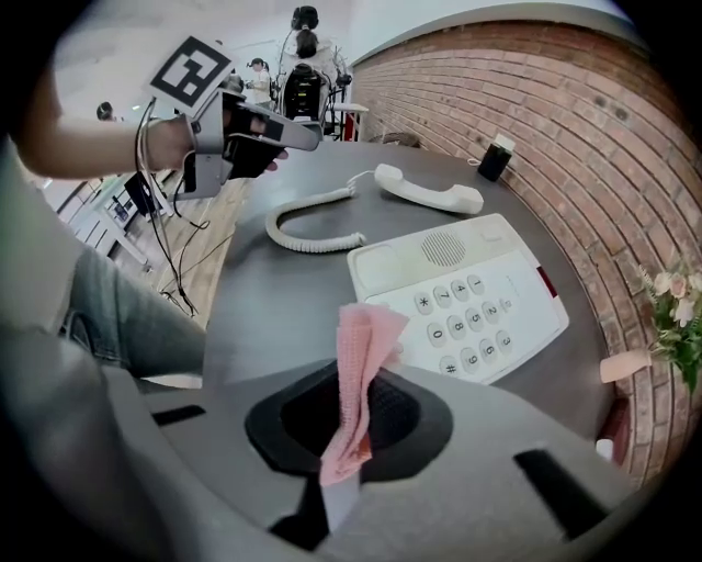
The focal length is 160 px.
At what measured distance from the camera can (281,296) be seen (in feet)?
0.536

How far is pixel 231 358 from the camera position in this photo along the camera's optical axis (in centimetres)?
12.5

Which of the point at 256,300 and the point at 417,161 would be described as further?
the point at 417,161

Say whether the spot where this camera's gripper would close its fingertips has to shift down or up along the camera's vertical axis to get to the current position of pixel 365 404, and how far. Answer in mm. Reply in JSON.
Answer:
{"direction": "down", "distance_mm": 24}

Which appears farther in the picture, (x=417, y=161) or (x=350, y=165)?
(x=417, y=161)

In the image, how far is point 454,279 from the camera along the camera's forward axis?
0.141 m

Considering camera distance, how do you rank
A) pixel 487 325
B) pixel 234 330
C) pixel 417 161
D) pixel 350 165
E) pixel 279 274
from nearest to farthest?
1. pixel 487 325
2. pixel 234 330
3. pixel 279 274
4. pixel 350 165
5. pixel 417 161

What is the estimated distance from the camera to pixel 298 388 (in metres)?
0.065

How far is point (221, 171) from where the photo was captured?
0.126 metres

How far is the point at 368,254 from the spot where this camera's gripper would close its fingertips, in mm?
102

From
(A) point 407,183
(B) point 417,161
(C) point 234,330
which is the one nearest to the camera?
(C) point 234,330

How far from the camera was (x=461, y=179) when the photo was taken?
37.9cm

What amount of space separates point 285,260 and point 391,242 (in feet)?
0.405

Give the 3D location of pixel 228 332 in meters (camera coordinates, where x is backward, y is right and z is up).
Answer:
(-0.137, -0.125, -0.056)

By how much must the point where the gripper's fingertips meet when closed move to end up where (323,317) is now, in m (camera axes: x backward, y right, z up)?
(-0.050, -0.023, 0.012)

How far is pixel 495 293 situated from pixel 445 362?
81 millimetres

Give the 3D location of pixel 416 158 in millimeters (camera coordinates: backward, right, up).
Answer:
(-415, 188, 353)

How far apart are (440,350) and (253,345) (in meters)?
0.164

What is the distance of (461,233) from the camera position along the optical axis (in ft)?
0.536

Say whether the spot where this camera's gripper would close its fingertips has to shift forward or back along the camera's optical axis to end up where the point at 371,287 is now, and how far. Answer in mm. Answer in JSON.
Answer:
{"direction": "forward", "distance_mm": 46}

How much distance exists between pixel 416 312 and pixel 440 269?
0.050 metres

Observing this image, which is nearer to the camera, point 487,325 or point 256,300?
point 487,325

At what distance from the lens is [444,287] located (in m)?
0.139

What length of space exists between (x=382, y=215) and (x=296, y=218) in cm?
13.1

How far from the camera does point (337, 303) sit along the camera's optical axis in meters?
0.165

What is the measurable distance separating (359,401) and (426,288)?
0.106 metres

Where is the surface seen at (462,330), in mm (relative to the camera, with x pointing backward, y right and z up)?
(-119, 90, -45)
